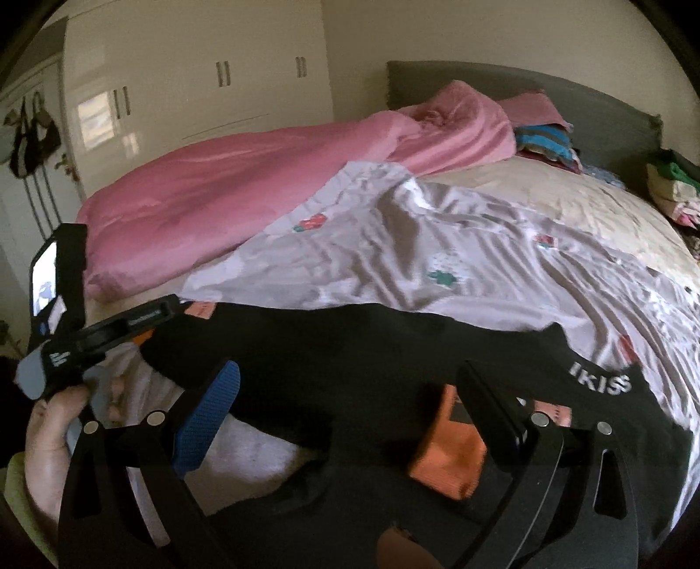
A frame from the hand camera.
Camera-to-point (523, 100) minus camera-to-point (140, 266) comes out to 27.7 inches.
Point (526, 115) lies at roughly 40.0 inches from the camera.
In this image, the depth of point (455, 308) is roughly 10.9 inches.
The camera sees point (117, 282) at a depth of 14.0 inches.
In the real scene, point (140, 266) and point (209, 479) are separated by 15.1 inches, point to point.
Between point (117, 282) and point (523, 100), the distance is 79.3 inches.
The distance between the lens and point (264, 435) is 7.6 inches.
